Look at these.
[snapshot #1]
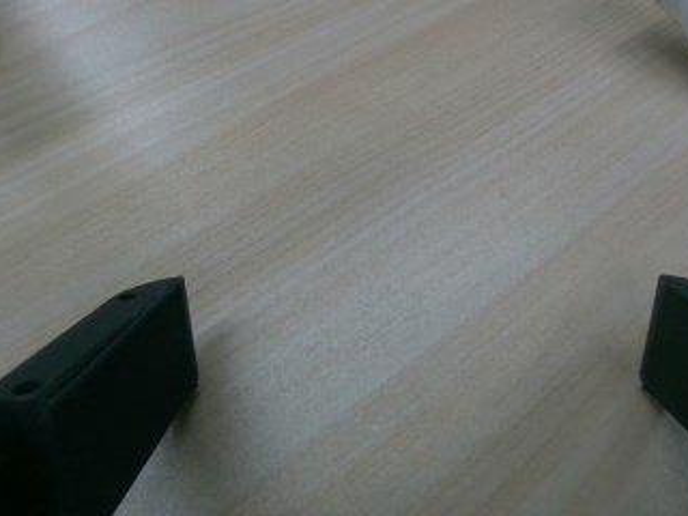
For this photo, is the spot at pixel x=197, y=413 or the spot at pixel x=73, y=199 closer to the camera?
the spot at pixel x=197, y=413
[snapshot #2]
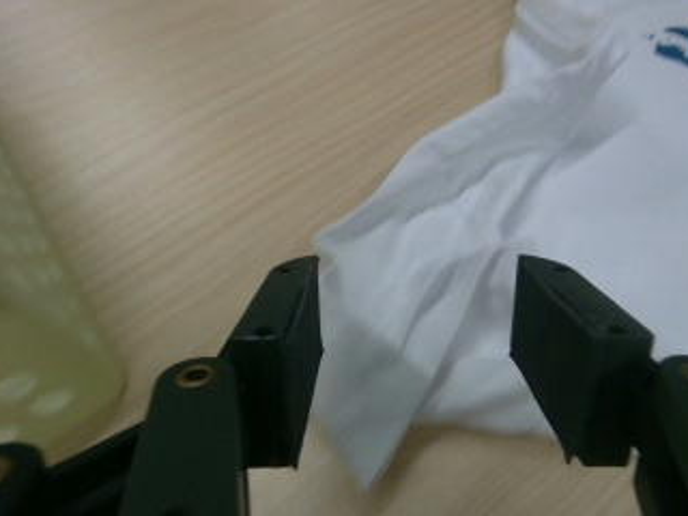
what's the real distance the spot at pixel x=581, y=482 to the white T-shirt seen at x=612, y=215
10.4 cm
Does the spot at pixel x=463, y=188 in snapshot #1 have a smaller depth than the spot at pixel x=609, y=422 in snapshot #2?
nope
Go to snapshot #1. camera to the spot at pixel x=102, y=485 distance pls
6.4 cm
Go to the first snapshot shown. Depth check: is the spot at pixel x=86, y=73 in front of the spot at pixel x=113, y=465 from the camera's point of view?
nope
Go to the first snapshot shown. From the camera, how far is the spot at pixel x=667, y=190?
11.6 cm
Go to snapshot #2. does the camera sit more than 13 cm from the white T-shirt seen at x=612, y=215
yep
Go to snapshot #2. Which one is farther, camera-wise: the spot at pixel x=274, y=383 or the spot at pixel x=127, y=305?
the spot at pixel x=127, y=305
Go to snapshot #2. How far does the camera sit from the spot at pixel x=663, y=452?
6.0 cm
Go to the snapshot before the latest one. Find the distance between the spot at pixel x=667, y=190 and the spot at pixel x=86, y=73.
17.0 cm
